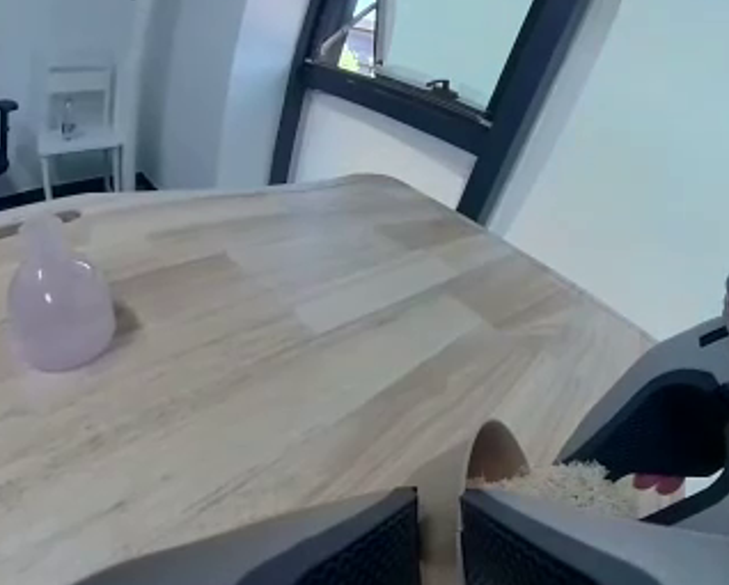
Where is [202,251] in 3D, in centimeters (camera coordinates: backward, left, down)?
(-37.6, 17.6, -4.6)

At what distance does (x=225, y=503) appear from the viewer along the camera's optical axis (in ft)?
0.57

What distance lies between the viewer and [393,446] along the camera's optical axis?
8.99 inches

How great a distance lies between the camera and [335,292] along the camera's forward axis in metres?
0.37

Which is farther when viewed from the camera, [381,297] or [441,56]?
[441,56]

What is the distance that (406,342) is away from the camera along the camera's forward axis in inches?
12.86

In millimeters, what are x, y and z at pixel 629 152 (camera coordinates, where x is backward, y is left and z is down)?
(-700, -658, -383)

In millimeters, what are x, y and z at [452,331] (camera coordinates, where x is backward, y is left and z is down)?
(-361, -94, 42)

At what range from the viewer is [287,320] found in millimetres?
316

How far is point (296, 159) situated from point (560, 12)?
1193 millimetres

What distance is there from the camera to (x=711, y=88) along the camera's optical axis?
51.1cm

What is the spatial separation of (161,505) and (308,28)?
5.189 feet

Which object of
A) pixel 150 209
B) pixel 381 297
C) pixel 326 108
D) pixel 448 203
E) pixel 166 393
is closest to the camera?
pixel 166 393

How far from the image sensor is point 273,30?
3.880ft

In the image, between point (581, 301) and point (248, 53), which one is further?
point (248, 53)

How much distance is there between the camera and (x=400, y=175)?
1208mm

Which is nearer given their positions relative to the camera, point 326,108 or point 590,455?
point 590,455

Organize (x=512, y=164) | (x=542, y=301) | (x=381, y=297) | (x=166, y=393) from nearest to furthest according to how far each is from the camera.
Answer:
(x=166, y=393) < (x=381, y=297) < (x=542, y=301) < (x=512, y=164)

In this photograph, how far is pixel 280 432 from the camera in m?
0.22

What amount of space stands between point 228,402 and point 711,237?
1.04m

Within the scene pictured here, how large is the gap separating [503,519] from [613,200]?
3.189 ft

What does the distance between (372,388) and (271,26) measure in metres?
1.45

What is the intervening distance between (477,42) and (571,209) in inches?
28.00
